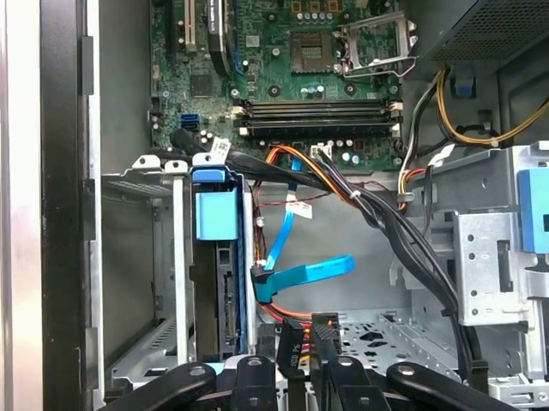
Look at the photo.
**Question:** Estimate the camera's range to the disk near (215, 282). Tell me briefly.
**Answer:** 19.0 cm from the camera.

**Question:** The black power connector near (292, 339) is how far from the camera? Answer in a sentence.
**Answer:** Its depth is about 16.8 cm.

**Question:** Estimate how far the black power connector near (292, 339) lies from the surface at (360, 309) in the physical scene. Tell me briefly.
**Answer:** ~19.6 cm

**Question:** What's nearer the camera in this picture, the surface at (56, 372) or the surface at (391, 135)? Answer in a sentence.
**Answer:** The surface at (56, 372) is closest.

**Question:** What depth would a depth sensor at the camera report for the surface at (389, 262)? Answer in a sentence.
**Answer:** I'd say 34.5 cm.

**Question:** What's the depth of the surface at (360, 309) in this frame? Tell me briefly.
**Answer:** Roughly 34.3 cm from the viewpoint.

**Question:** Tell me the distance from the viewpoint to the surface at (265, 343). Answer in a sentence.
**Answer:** Its depth is about 13.8 cm.

